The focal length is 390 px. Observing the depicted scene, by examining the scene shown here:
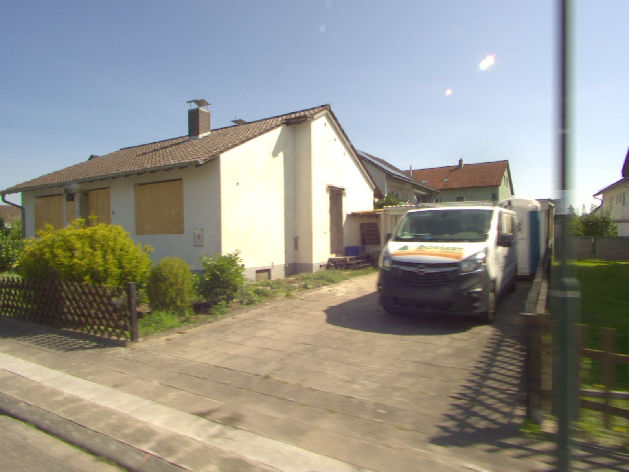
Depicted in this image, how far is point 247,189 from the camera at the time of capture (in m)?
11.8

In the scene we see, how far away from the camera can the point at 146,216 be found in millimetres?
12651

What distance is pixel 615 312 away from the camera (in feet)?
21.3

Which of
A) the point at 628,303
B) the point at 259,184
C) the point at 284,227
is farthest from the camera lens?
the point at 284,227

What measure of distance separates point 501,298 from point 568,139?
4.99 metres

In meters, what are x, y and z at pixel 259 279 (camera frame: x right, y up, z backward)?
(-1.78, -1.34, -12.44)

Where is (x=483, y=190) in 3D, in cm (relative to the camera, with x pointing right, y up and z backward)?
(2062, 537, -4728)

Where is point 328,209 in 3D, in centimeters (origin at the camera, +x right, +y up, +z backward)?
(55, 96, -1480)

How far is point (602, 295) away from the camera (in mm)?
8244

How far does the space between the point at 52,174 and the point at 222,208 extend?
1178 centimetres

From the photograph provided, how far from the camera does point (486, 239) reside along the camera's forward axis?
6.33 meters

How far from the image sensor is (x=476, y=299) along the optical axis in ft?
18.7

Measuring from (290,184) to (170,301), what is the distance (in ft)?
26.1

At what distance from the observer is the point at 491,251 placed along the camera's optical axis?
19.7 feet

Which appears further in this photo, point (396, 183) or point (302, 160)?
point (396, 183)

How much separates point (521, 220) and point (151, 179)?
37.1ft

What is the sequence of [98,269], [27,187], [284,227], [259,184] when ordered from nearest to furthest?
[98,269] < [259,184] < [284,227] < [27,187]

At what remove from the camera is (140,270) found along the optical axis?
682 cm

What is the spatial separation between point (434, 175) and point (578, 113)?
54.6 meters

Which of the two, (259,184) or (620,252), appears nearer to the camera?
(259,184)

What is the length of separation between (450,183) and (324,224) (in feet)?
132

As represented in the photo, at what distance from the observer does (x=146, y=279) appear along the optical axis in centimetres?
719

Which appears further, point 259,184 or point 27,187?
point 27,187
